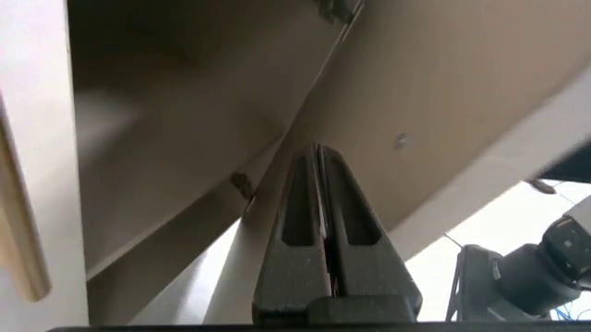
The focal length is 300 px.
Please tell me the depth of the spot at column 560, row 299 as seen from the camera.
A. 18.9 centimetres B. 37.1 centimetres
B.
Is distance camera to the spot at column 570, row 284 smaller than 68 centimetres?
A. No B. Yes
B.
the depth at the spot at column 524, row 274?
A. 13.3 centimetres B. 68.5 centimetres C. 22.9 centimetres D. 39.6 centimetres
D.
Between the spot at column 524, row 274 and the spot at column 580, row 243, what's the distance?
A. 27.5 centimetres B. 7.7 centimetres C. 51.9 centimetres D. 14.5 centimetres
B.
